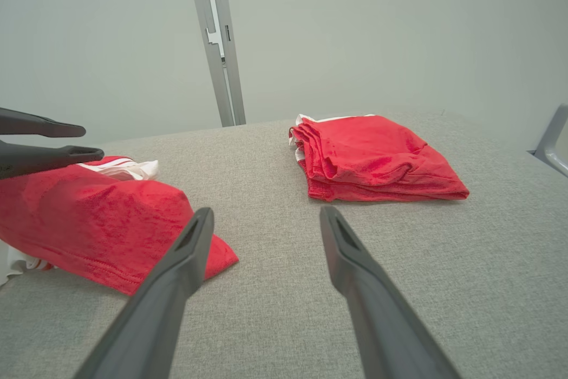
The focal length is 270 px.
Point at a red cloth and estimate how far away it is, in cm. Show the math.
Location: (94, 223)
Edges: (50, 262), (86, 168)
Apparent size = √((86 − 50)² + (262 − 168)²) = 101 px
Actual size ≈ 8.8 cm
Distance = focal length × actual size / apparent size = 270 × 8.8 / 101 = 23.5 cm
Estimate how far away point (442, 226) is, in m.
0.26
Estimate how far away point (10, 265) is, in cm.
25.5
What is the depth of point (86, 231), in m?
0.22
